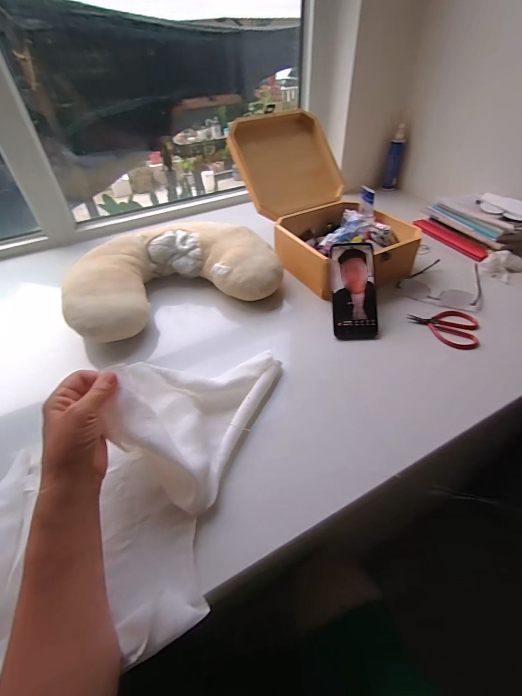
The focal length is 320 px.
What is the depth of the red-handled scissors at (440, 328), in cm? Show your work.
Edges: (411, 322), (478, 322)
Physical size across the line of sight ≈ 11.7 cm
Size in the image = 478 − 411 = 67 px
Depth = focal length × physical size ÷ size in the image = 320 × 11.7 ÷ 67 = 55.9 cm
